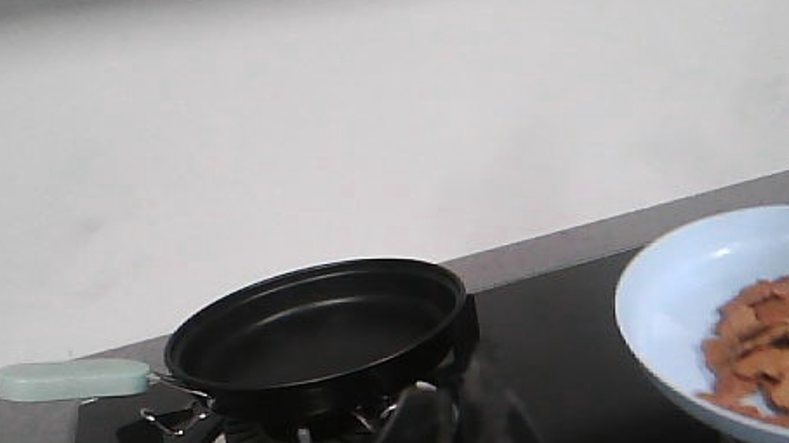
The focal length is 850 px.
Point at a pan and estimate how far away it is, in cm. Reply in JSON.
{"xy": [320, 339], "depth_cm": 51.8}
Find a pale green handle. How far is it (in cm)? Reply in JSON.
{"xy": [86, 377], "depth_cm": 38.2}
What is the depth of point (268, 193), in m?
0.712
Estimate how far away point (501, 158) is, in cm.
78.2
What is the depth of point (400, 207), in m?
0.760
